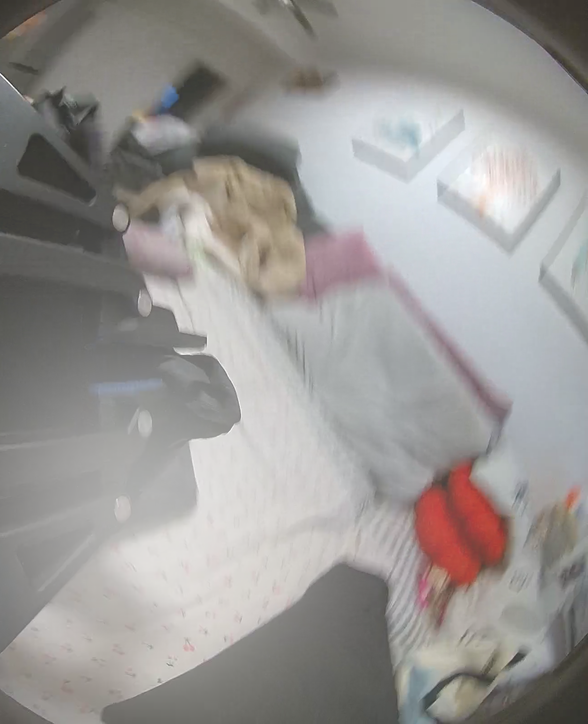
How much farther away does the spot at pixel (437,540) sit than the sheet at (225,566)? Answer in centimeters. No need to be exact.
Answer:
25
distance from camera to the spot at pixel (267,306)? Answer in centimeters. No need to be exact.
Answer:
99
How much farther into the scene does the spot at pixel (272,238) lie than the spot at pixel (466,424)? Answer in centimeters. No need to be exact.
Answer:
42
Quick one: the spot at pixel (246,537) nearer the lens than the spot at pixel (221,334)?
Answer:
yes
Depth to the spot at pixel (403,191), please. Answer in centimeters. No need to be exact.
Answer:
116
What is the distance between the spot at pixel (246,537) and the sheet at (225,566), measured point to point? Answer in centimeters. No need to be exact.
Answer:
7
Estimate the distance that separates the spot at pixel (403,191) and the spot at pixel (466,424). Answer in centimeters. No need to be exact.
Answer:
119
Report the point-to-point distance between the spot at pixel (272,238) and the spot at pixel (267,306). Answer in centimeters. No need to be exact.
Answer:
38
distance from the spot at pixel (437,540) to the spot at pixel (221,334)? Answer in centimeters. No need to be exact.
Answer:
82
